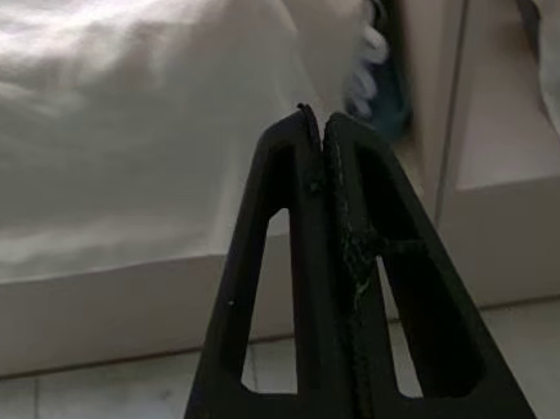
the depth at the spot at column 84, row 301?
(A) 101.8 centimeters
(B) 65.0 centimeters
(A)
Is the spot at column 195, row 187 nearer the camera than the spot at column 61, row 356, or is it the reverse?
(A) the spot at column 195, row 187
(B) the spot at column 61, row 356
(A)
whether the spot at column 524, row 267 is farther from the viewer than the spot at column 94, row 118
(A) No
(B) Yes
(B)
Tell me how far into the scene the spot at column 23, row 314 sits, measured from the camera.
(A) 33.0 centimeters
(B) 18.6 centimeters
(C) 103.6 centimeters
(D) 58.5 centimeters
(C)
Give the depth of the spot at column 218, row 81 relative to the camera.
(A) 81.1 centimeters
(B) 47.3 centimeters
(A)
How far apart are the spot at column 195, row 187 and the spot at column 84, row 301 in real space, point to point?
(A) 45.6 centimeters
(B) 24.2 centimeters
(B)
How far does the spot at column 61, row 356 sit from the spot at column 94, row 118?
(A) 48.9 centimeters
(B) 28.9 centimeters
(A)
